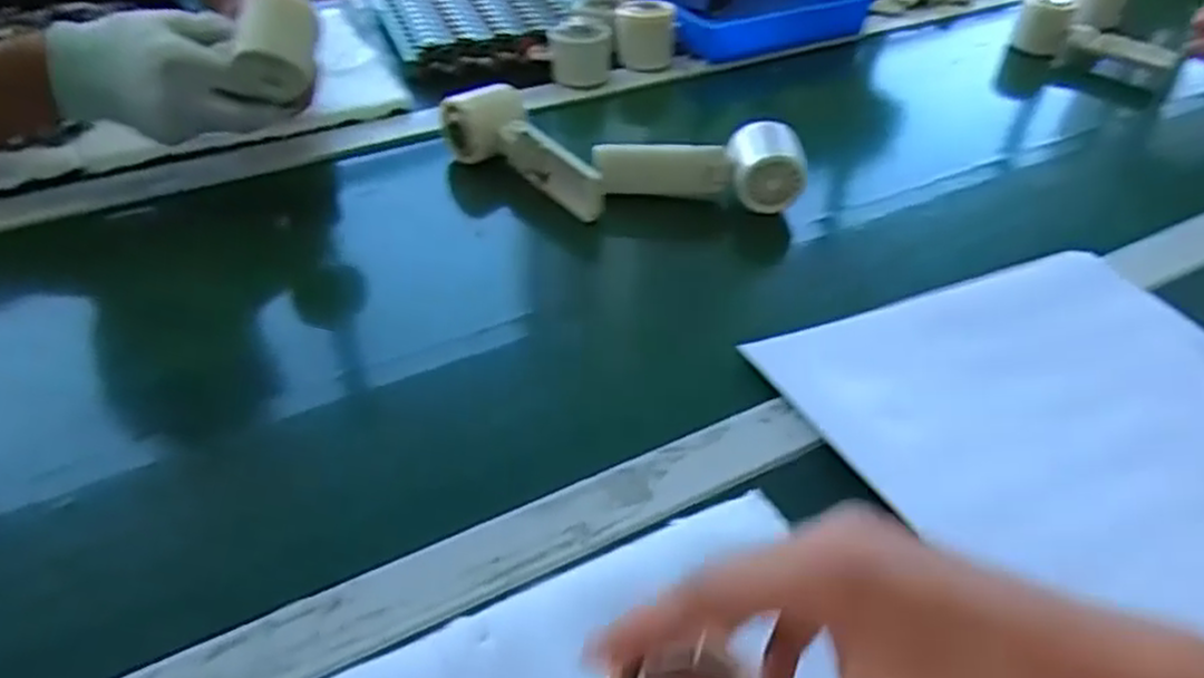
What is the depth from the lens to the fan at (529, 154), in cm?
68.8
